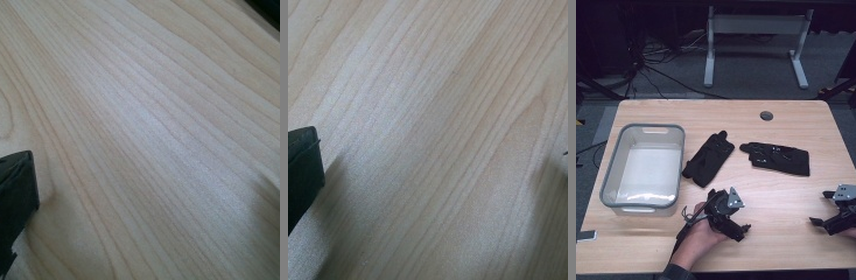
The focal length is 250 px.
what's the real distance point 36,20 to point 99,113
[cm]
7.3
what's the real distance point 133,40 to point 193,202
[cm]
8.9
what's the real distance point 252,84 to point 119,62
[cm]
6.6
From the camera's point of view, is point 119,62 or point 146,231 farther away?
point 119,62
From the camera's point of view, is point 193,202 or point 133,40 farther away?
point 133,40
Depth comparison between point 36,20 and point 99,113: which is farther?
point 36,20
